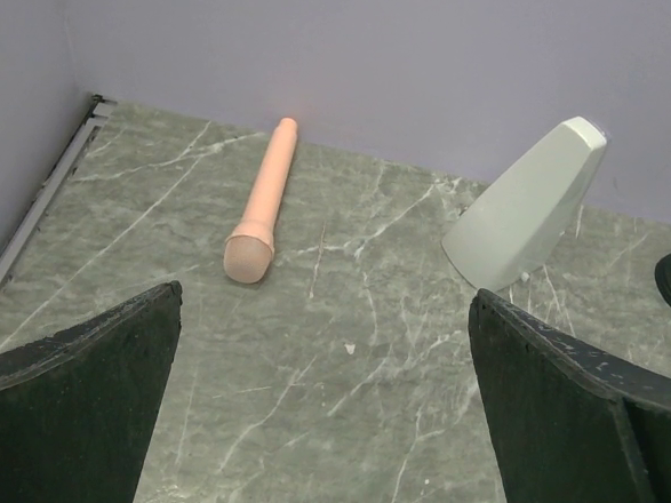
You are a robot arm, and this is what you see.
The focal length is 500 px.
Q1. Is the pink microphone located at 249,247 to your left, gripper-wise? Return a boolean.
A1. True

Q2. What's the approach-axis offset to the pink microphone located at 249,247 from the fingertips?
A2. 212 millimeters

